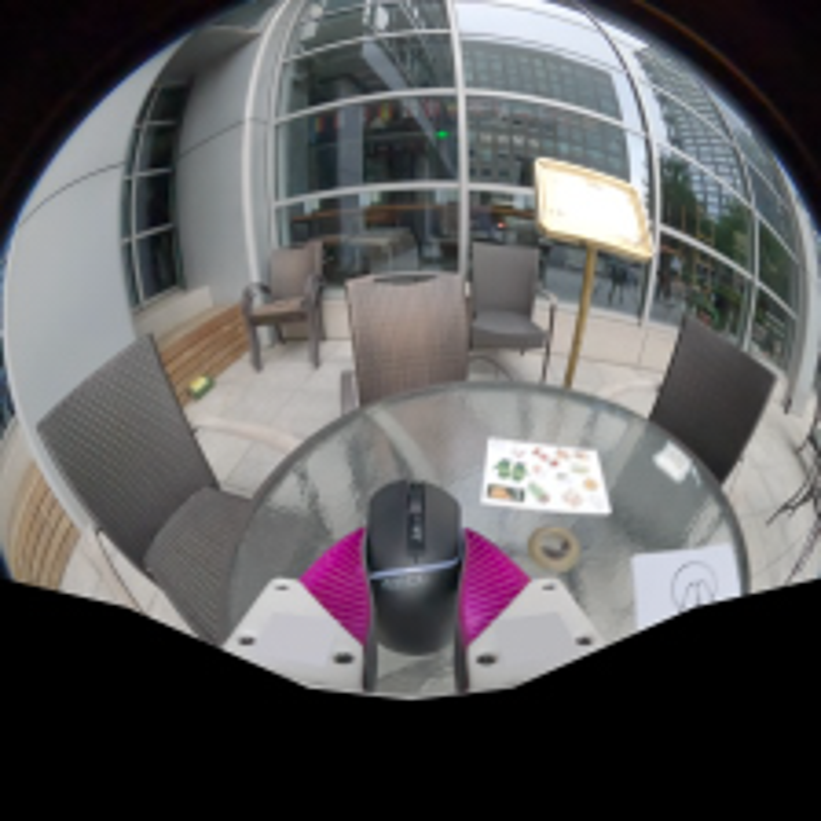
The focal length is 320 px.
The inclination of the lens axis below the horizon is 35 degrees.
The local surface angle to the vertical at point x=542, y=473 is 89 degrees.
